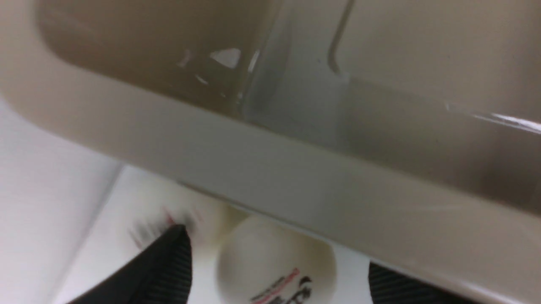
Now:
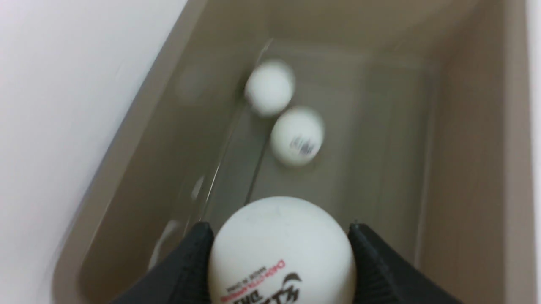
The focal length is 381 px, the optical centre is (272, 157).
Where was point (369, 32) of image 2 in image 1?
out of view
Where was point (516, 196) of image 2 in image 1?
out of view
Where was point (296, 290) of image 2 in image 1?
moved
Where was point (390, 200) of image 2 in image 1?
out of view
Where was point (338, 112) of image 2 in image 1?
out of view
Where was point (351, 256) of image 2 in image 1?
on the gripper
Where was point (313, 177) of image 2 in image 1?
out of view
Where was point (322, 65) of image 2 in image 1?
out of view
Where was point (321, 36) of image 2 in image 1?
out of view
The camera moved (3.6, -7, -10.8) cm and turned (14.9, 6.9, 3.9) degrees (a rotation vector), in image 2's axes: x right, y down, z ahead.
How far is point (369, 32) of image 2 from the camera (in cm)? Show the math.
Same point in image 1: out of view, so can't triangulate
Depth ≈ 33.1 cm
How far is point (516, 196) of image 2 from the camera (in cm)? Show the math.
Same point in image 1: out of view, so can't triangulate
Depth ≈ 19.6 cm
